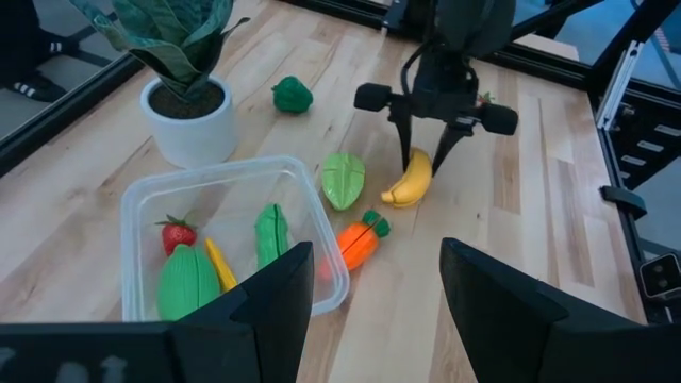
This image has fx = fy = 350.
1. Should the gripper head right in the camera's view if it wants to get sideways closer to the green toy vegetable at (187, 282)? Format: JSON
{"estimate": "no"}
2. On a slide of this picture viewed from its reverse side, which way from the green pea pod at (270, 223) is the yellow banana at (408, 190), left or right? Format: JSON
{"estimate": "left"}
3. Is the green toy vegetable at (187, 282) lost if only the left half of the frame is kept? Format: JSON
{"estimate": "no"}
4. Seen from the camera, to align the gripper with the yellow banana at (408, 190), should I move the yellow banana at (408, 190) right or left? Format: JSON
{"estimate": "left"}
